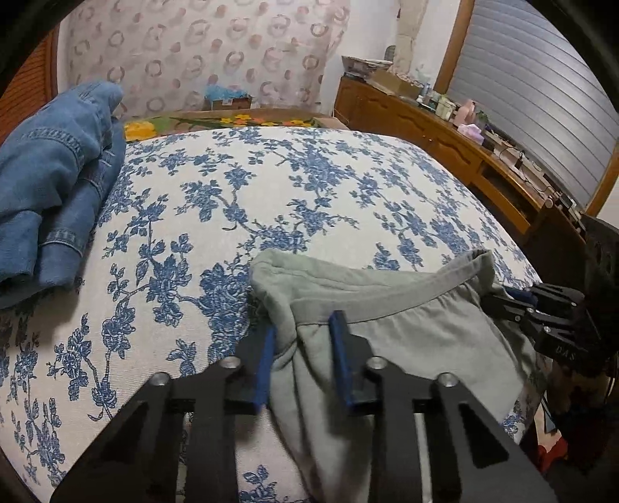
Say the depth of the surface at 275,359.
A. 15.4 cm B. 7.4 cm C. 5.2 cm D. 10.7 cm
D.
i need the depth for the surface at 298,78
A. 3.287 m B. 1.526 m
B.
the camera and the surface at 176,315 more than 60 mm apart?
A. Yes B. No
A.
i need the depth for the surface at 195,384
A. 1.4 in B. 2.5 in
B.
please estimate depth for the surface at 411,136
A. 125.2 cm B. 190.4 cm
A.
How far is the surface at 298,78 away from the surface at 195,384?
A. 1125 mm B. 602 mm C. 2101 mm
C.
